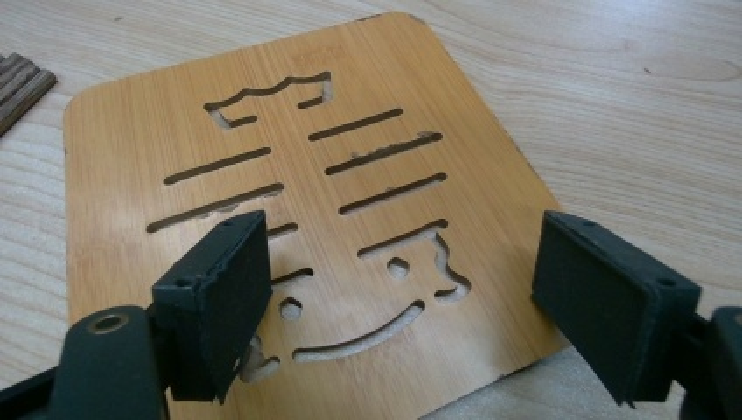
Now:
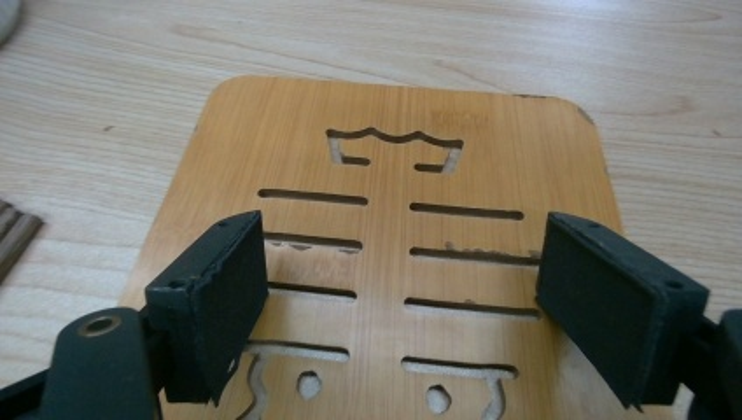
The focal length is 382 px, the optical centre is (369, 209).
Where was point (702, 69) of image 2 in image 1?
[653, 18]
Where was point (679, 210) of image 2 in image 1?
[592, 126]
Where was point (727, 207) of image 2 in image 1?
[635, 128]
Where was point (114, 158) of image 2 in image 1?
[120, 40]
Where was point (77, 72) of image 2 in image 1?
out of view
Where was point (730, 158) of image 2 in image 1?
[652, 91]
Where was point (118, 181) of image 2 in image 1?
[120, 57]
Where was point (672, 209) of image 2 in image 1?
[586, 124]
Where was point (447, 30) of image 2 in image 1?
out of view
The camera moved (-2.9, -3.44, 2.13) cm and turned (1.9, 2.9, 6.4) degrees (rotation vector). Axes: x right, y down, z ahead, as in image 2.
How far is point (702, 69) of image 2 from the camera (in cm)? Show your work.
In image 1: (653, 18)
Lens distortion: small
Corrected for the turn = (653, 18) rotated by (-1.9, -2.9, -6.4) degrees = (599, 12)
Disparity in x = 599 - 702 = -103 px
Pixels from centre = 599 - 369 = 230 px
Depth = (focal length × move right - pixels from centre × move ahead) / disparity = (382 × (-2.9) - 230 × 2.13) / (-103) = (-1107.8 - 489.9) / (-103) = -1597.7 / (-103) = 15.5 cm
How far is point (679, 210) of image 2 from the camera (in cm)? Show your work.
In image 1: (592, 126)
Lens distortion: small
Corrected for the turn = (592, 126) rotated by (-1.9, -2.9, -6.4) degrees = (556, 119)
Disparity in x = 556 - 679 = -123 px
Pixels from centre = 556 - 369 = 187 px
Depth = (focal length × move right - pixels from centre × move ahead) / disparity = (382 × (-2.9) - 187 × 2.13) / (-123) = (-1107.8 - 398.31) / (-123) = -1506.11 / (-123) = 12.2 cm
